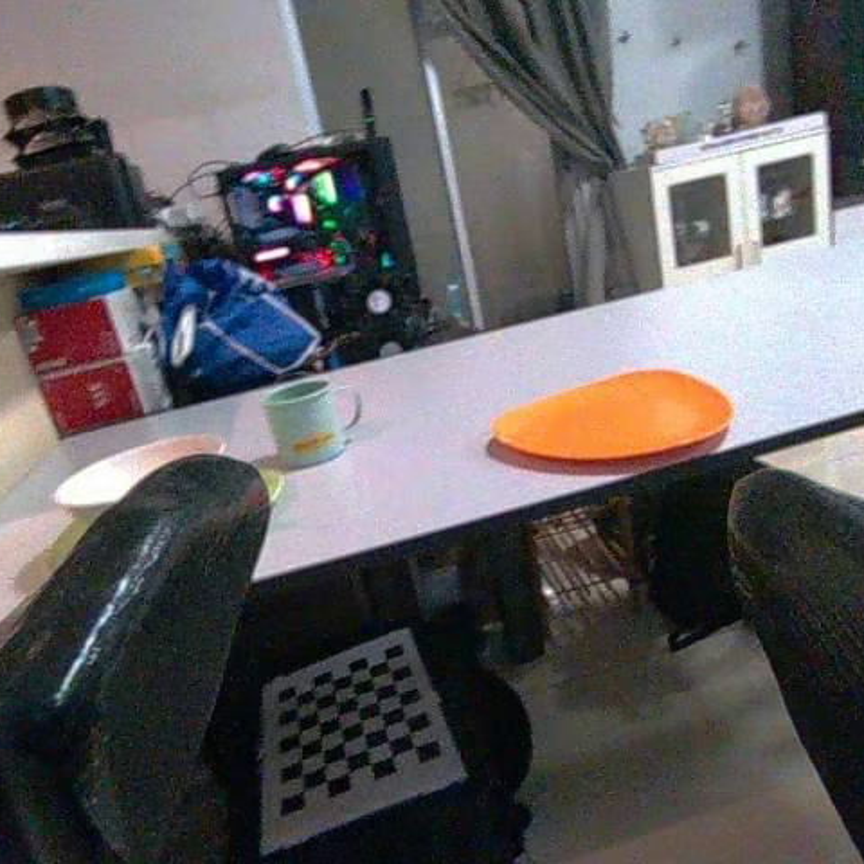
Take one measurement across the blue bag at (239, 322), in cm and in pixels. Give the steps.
True size ~ 23.1 cm
Edges: (165, 334), (298, 313)
Apparent size = sqrt((298 - 165)**2 + (334 - 313)**2) = 135 px
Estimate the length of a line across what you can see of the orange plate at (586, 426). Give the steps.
True size ~ 20.2 cm
Edges: (510, 446), (722, 393)
Apparent size = sqrt((722 - 510)**2 + (446 - 393)**2) = 219 px
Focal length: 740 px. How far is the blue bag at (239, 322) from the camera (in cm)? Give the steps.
Depth = focal length * true size / apparent size = 740 * 23.1 / 135 = 126.6 cm
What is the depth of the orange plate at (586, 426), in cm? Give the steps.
Depth = focal length * true size / apparent size = 740 * 20.2 / 219 = 68.3 cm
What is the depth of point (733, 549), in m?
0.100
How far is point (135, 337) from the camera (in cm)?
124.5
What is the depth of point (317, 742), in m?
1.046
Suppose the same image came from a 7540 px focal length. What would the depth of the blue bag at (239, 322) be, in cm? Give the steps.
Depth = focal length * true size / apparent size = 7540 * 23.1 / 135 = 1290.2 cm
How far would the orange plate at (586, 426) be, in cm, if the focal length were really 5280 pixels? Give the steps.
Depth = focal length * true size / apparent size = 5280 * 20.2 / 219 = 487.0 cm
